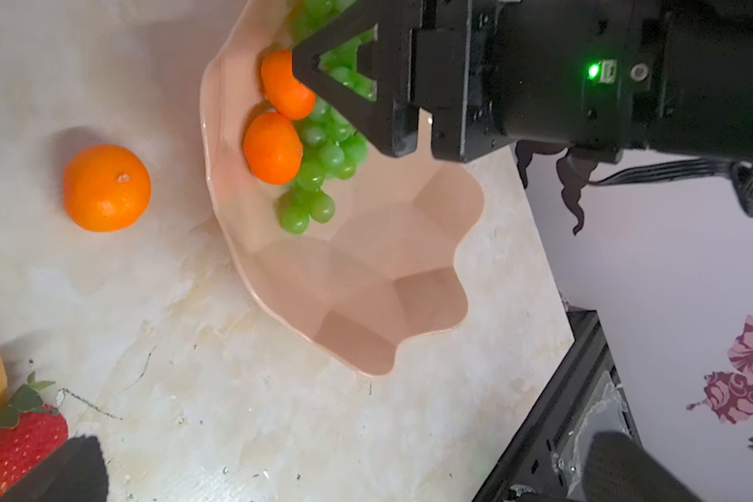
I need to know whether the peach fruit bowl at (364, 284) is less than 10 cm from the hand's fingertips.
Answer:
No
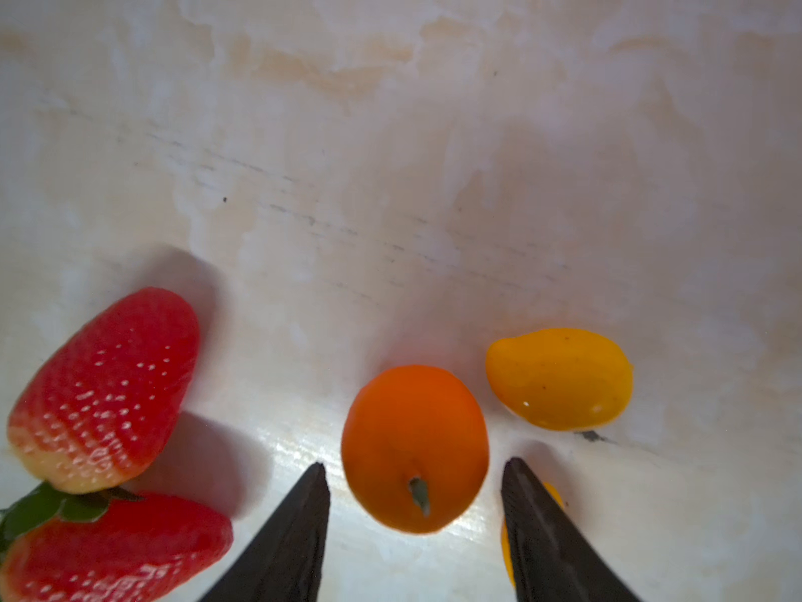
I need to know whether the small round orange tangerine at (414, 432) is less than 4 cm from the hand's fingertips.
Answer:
Yes
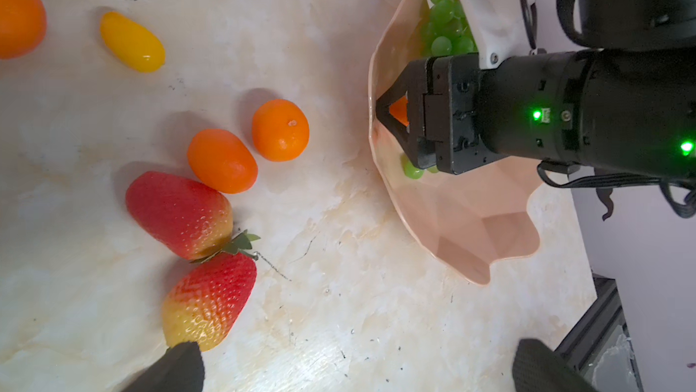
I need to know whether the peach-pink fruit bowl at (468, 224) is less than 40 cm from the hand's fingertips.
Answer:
Yes
